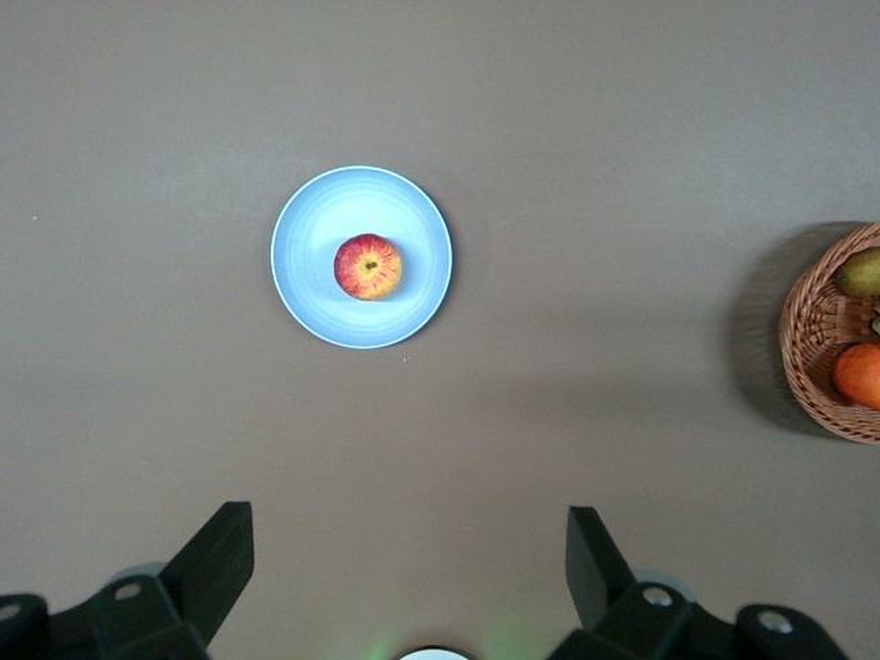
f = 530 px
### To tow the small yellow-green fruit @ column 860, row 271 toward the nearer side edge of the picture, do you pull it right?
yes

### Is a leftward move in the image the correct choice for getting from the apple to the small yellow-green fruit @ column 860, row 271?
no

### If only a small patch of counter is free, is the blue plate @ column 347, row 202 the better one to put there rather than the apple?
no

